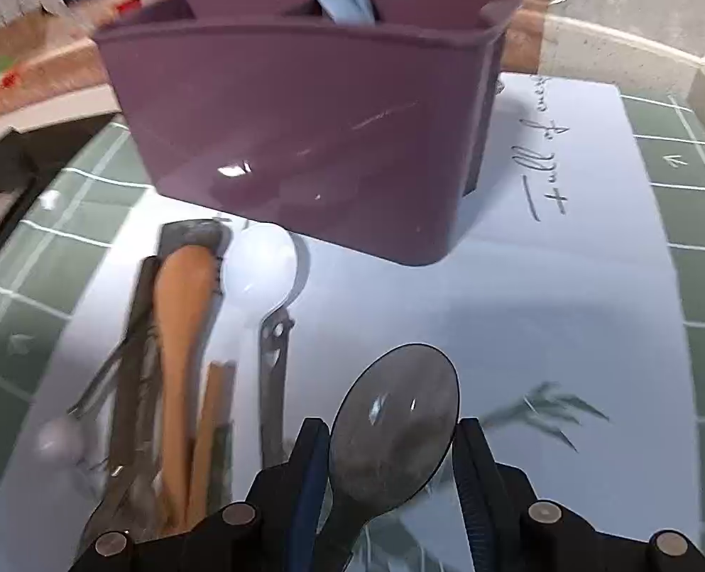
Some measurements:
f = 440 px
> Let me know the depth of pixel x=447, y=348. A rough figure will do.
Around 17 centimetres.
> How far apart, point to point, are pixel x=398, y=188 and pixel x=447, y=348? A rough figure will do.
My estimate is 7 centimetres.
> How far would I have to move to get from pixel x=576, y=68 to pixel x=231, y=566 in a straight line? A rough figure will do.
Best guess: 37 centimetres.
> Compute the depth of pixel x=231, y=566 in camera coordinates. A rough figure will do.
The depth is 6 centimetres.
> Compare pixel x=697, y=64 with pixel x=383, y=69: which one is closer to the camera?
Pretty sure it's pixel x=383, y=69.
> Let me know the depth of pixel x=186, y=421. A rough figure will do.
About 15 centimetres.
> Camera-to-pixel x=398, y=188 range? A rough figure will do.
About 16 centimetres.
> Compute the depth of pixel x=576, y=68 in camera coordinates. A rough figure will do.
Close to 28 centimetres.
